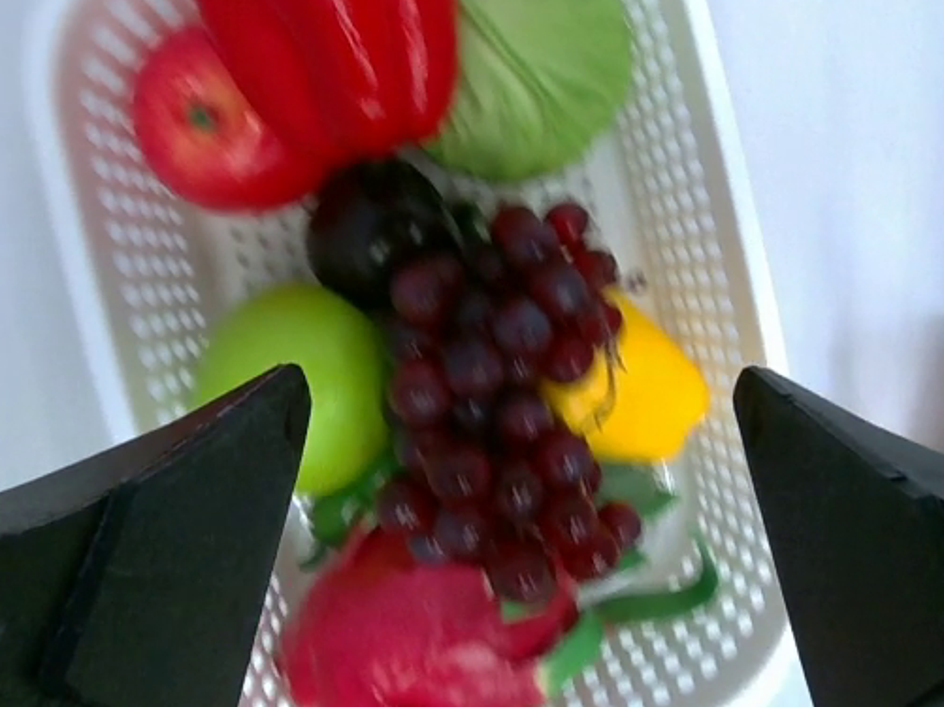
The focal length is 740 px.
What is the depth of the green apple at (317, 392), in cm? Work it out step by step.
Physical span ~ 7.5 cm
Endpoints: (227, 316), (381, 445)
Apparent span = sqrt((381 - 227)**2 + (445 - 316)**2) = 201 px
Distance = focal length * physical span / apparent span = 740 * 7.5 / 201 = 27.6 cm
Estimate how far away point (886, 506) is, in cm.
8.9
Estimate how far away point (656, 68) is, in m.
0.306
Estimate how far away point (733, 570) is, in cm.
32.8
